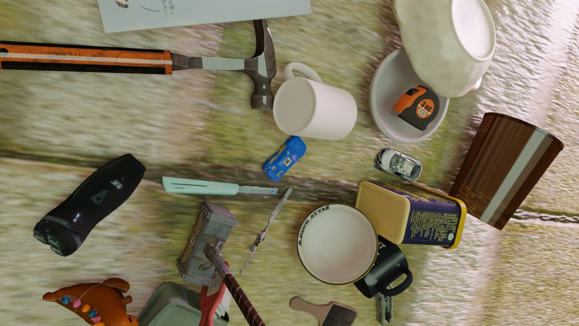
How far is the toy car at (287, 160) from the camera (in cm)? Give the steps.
Edges: (301, 139), (267, 177)
Actual size across the view ≈ 7.1 cm
Size in the image = sqrt((301 - 267)^2 + (177 - 139)^2) = 51 px
Focal length ≈ 420 px
Depth = focal length * actual size / size in the image = 420 * 7.1 / 51 = 58.5 cm
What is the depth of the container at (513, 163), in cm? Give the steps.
Edges: (530, 123), (479, 219)
Actual size across the view ≈ 18.7 cm
Size in the image = sqrt((530 - 479)^2 + (219 - 123)^2) = 109 px
Depth = focal length * actual size / size in the image = 420 * 18.7 / 109 = 72.1 cm
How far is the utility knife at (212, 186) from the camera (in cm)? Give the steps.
Edges: (162, 182), (276, 193)
Actual size across the view ≈ 15.8 cm
Size in the image = sqrt((276 - 162)^2 + (193 - 182)^2) = 115 px
Depth = focal length * actual size / size in the image = 420 * 15.8 / 115 = 57.7 cm
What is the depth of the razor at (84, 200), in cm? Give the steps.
Edges: (135, 157), (48, 245)
Actual size across the view ≈ 14.4 cm
Size in the image = sqrt((135 - 48)^2 + (245 - 157)^2) = 124 px
Depth = focal length * actual size / size in the image = 420 * 14.4 / 124 = 48.8 cm
